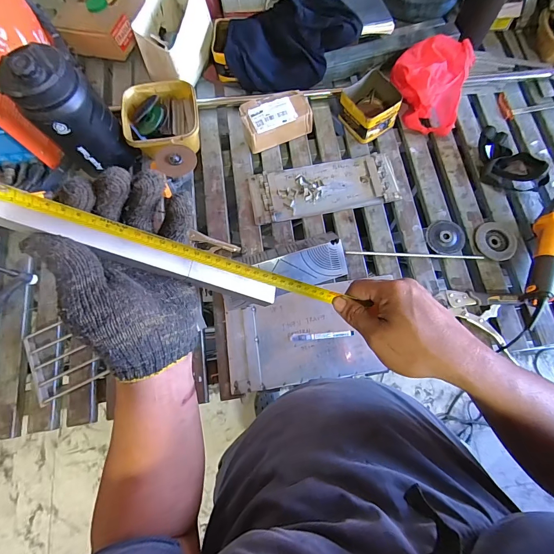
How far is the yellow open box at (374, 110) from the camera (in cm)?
83.1
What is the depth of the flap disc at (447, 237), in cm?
76.7
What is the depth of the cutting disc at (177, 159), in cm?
74.2
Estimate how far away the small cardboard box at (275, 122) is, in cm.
83.3
